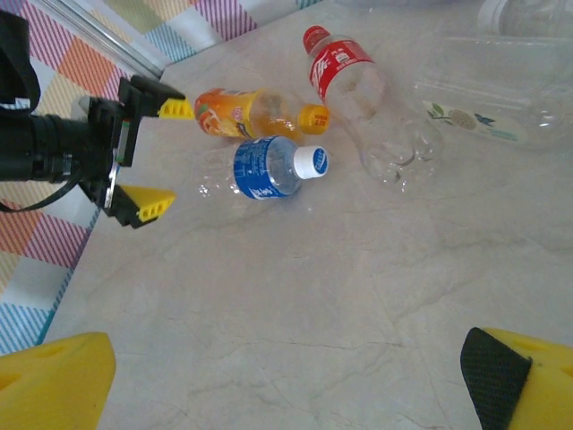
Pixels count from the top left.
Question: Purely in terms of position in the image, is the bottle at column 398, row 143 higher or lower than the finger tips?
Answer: higher

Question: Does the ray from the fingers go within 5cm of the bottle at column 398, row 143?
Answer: no

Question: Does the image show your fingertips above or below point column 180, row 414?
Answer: above

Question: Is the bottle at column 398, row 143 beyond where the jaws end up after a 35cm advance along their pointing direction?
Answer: no

